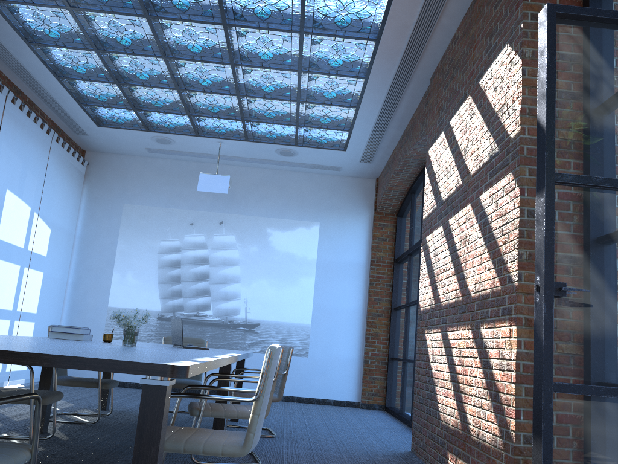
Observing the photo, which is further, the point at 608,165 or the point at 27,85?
the point at 27,85

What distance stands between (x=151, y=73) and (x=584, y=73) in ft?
17.7

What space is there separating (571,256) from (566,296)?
17 cm

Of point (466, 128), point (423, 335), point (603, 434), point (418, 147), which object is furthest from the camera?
point (418, 147)

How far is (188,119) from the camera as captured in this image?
778 cm

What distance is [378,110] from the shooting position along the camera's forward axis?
6.92 metres

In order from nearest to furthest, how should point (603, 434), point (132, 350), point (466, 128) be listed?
point (603, 434) < point (132, 350) < point (466, 128)

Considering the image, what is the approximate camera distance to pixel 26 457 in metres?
2.24

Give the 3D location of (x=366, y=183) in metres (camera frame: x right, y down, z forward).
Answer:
(1.03, -1.25, 9.63)

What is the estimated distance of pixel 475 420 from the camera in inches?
143

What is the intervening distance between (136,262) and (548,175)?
810cm

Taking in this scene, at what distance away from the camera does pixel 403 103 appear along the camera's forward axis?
6.64m

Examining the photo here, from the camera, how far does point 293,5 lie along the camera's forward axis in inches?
195

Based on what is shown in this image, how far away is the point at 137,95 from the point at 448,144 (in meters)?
4.32

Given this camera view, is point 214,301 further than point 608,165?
Yes

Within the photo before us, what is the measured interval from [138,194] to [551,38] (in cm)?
822

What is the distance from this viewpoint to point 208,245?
9.32 metres

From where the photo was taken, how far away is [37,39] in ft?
19.5

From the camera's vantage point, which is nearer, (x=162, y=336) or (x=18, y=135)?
(x=18, y=135)

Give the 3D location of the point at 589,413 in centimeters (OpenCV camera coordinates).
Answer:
(107, 61, 204)

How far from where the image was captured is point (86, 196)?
9.38 m

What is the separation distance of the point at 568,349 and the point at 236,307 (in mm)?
7451

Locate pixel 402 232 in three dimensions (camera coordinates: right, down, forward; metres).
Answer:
(1.61, -0.36, 9.25)
